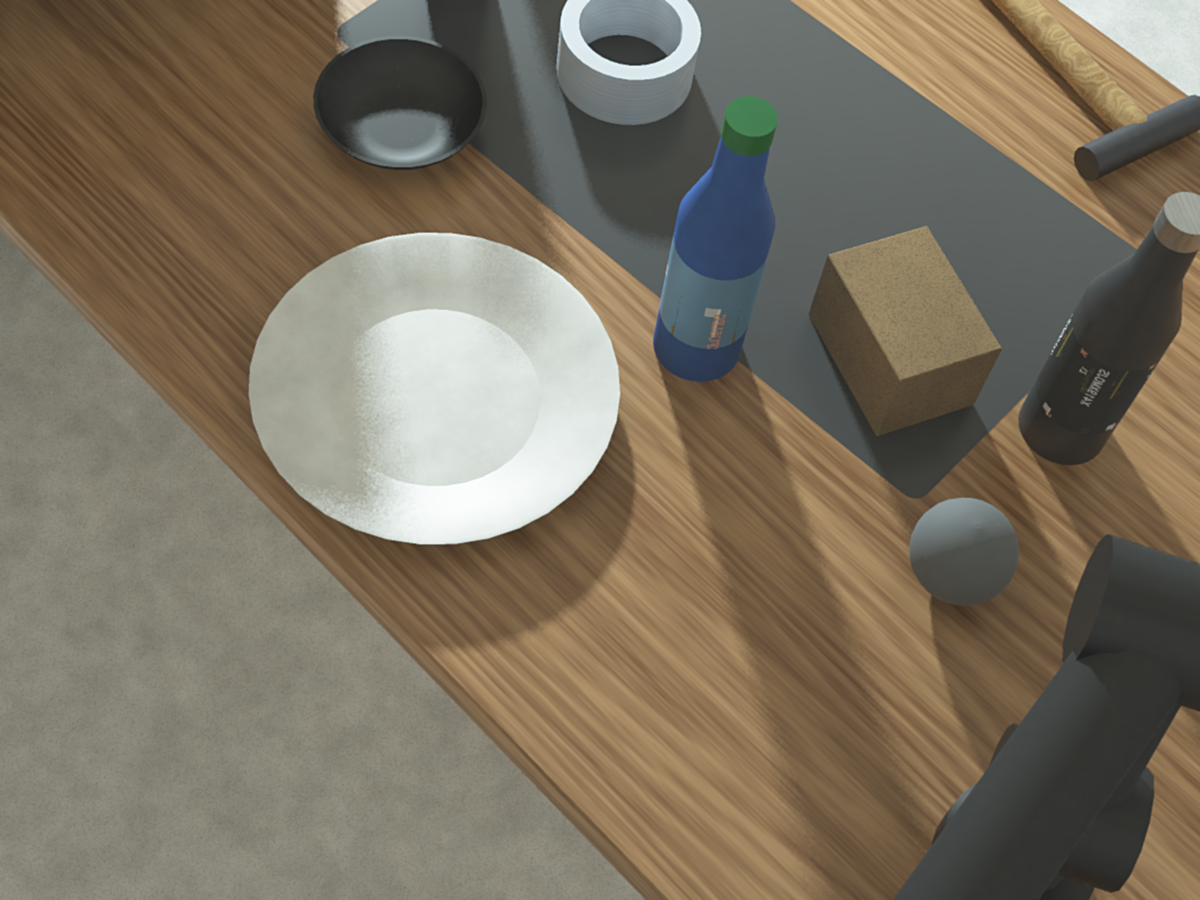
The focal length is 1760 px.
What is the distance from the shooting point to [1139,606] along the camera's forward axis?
0.819 meters

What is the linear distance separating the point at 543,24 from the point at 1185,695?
73.6 cm

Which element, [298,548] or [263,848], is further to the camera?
[298,548]

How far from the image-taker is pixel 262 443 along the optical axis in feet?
3.601

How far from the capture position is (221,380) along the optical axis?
1144 millimetres

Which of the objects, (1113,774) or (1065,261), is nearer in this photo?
(1113,774)

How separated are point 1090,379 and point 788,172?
297mm

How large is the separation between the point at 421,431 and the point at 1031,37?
0.581m

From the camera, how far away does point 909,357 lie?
1116mm

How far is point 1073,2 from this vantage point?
8.763 feet

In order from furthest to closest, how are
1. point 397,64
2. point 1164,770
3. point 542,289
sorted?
point 397,64
point 542,289
point 1164,770

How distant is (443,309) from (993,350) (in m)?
0.363

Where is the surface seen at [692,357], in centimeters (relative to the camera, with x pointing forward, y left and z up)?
(115.2, -6.1, 6.1)

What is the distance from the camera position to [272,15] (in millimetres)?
1309

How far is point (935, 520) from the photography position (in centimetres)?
107.2

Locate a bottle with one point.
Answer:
(1113, 341)

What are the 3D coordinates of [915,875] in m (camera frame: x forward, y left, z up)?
(0.814, -0.146, -0.197)

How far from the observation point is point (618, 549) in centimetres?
110.7
